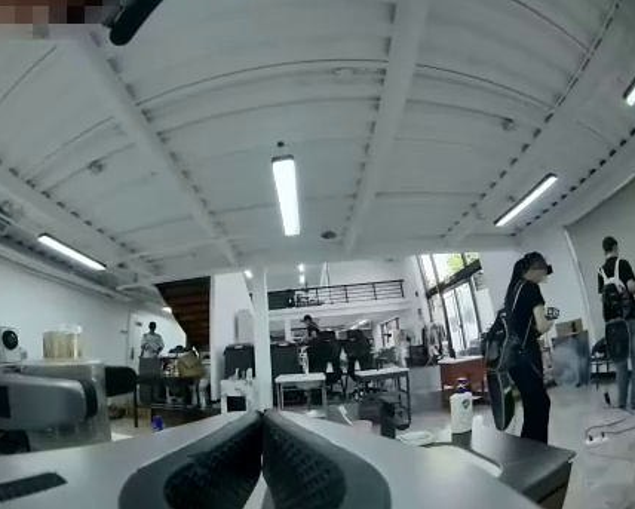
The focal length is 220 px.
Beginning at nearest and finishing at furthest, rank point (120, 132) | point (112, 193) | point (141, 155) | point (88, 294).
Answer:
point (120, 132) → point (141, 155) → point (112, 193) → point (88, 294)

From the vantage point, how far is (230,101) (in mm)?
1640

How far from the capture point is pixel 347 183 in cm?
284.8

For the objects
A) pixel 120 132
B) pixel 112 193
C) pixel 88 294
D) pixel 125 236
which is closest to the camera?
pixel 120 132

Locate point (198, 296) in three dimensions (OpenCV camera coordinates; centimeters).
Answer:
(-263.0, 87.2, 444.9)

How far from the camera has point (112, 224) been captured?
8.142 ft

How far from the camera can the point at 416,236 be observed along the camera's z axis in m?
4.370

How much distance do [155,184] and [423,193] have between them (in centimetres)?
344.2

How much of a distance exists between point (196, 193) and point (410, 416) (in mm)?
4266

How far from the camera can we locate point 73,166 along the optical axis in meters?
1.495

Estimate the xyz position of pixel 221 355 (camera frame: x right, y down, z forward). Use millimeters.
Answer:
(-1735, 1861, 3614)

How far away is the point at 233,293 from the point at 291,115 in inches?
157.61

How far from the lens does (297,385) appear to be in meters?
3.009

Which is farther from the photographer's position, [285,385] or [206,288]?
[206,288]

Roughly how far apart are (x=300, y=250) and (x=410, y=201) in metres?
2.030

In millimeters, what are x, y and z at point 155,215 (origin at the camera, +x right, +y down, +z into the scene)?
(-2189, -628, 2618)

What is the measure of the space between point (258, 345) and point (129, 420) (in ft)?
9.516

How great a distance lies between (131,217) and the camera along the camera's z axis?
2.490 m

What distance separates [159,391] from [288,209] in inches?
152.52

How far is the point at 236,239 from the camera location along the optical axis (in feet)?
11.969

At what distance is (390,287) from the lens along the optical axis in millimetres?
7568

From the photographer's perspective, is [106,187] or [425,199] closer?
[106,187]

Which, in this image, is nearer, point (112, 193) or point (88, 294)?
point (112, 193)
